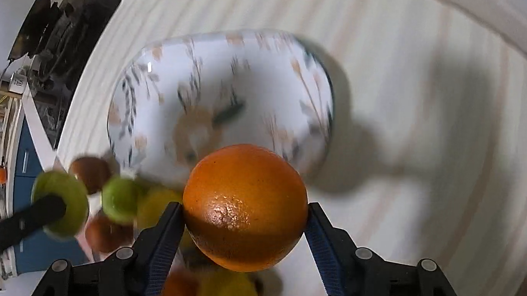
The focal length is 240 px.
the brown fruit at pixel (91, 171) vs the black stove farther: The black stove.
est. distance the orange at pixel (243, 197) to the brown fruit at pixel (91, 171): 27.0 cm.
